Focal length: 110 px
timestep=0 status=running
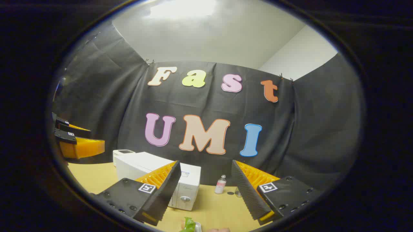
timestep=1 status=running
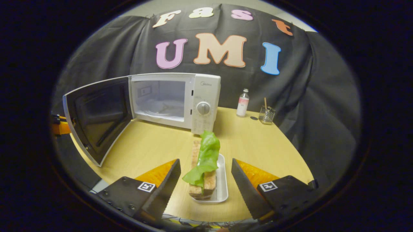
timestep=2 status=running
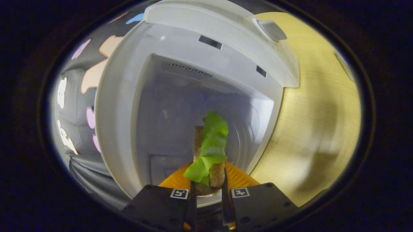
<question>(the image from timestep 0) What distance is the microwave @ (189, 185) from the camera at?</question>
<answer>roughly 12.7 inches</answer>
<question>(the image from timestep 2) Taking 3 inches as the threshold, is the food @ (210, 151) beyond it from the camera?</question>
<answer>yes</answer>
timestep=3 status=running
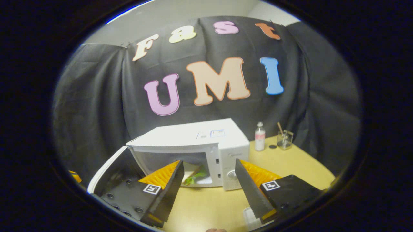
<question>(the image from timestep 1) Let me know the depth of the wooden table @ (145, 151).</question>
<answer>roughly 11.4 inches</answer>
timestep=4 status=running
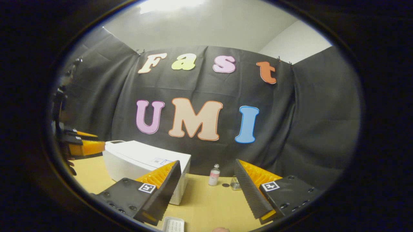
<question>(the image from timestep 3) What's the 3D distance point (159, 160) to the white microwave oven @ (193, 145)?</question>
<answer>roughly 10.3 inches</answer>
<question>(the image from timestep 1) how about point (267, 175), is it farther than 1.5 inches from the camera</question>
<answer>yes</answer>
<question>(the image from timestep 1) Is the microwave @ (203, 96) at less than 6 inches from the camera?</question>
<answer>no</answer>
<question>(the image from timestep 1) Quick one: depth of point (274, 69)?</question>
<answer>roughly 21.9 inches</answer>
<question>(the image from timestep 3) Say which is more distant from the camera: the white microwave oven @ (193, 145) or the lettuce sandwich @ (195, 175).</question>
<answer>the lettuce sandwich</answer>
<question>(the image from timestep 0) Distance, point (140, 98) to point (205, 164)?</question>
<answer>roughly 36.6 inches</answer>
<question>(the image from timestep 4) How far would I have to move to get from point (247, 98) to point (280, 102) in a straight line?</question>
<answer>roughly 11.6 inches</answer>
